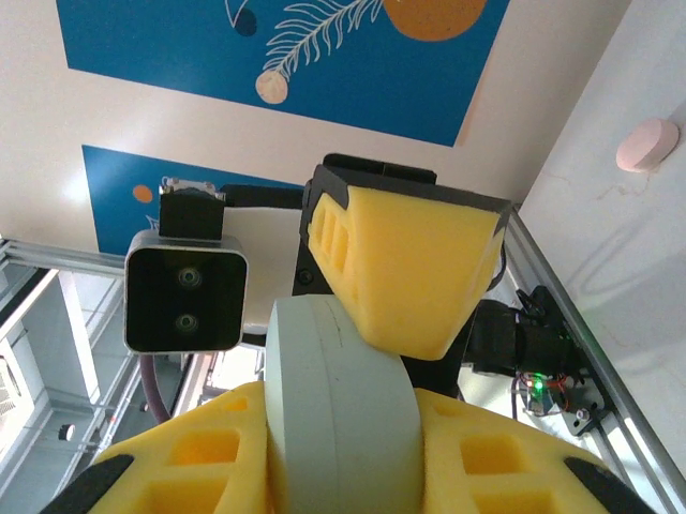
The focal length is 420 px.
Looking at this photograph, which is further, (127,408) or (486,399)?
(127,408)

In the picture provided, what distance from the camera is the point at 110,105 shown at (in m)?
0.669

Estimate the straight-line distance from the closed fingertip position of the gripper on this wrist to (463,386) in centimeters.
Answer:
76.9

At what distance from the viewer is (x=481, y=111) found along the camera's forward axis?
66.3cm

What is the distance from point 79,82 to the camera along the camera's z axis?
65.1cm

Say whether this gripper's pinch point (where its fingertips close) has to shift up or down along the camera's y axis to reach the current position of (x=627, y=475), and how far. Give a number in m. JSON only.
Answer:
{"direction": "down", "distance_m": 0.184}

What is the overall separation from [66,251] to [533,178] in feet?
2.977

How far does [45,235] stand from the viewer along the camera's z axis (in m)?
0.826

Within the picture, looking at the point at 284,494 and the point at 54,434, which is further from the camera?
the point at 54,434

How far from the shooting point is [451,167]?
2.365ft

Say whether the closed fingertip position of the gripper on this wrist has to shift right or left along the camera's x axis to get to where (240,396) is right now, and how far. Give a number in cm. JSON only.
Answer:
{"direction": "left", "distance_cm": 2.1}

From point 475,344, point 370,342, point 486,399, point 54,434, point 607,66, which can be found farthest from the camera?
point 54,434

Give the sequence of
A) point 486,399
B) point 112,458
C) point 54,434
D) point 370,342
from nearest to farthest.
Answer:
point 112,458, point 370,342, point 486,399, point 54,434

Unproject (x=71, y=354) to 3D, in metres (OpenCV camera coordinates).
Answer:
(-2.578, 0.937, 3.988)

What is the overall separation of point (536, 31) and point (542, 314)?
399mm

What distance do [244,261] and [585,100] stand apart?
0.606 m

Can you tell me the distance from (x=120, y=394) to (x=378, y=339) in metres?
5.250

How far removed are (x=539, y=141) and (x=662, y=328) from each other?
0.386 meters

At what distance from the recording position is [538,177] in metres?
0.664

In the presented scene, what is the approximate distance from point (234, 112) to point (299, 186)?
164mm

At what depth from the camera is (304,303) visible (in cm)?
9.7

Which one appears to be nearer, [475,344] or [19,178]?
[475,344]

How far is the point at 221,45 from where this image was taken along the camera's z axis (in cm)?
61.3

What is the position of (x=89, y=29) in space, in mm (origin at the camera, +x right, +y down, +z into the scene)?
(-365, -331, 605)

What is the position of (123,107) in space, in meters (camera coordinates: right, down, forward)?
(-0.349, -0.240, 0.671)

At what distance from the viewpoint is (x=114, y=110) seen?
2.215ft

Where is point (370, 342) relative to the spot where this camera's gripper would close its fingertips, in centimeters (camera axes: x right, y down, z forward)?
(0.4, -1.7, -1.0)
